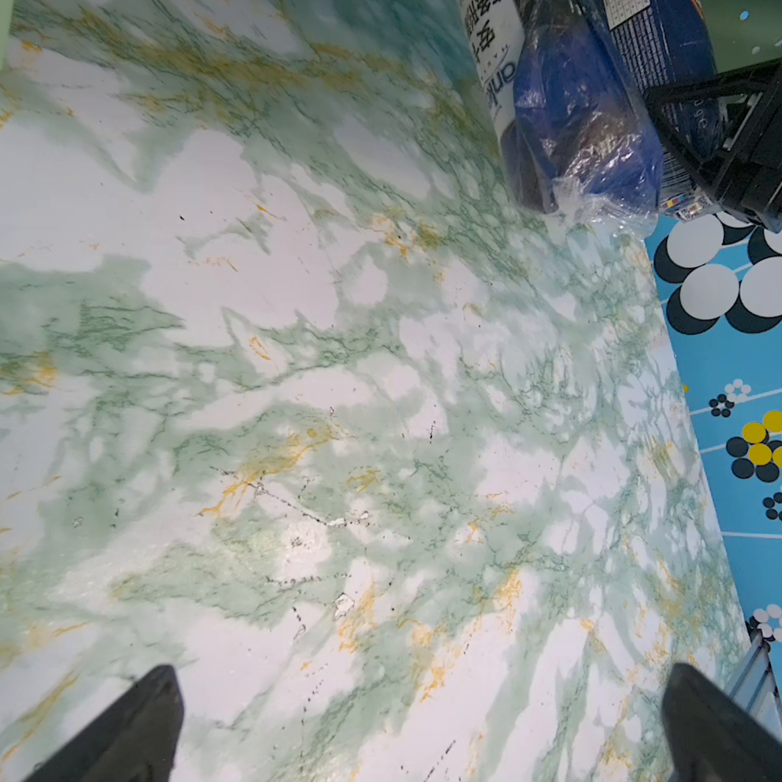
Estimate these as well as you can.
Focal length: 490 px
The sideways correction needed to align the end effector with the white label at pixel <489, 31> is 0.027 metres to the right.
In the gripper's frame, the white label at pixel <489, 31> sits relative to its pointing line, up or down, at 0.121 metres up.
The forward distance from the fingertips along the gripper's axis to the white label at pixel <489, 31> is 0.147 metres.
